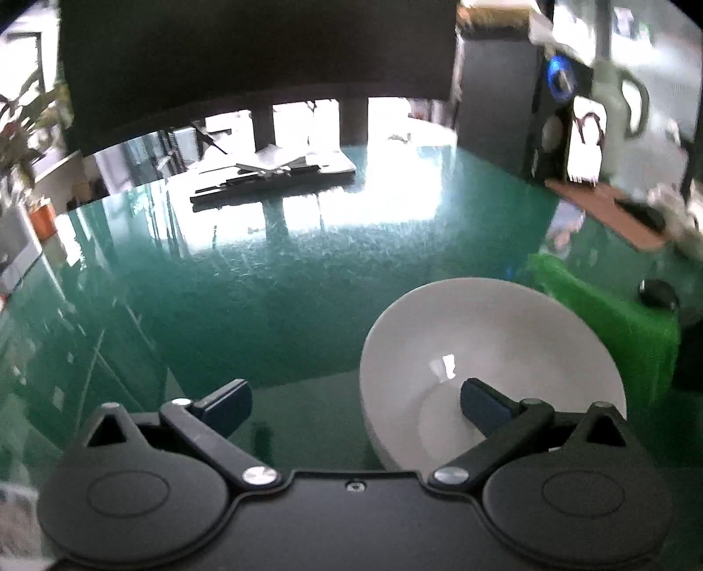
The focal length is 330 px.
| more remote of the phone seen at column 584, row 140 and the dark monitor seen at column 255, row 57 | The phone. |
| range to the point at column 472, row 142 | 528 mm. |
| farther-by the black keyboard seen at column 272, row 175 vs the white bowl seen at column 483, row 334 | 225 mm. |
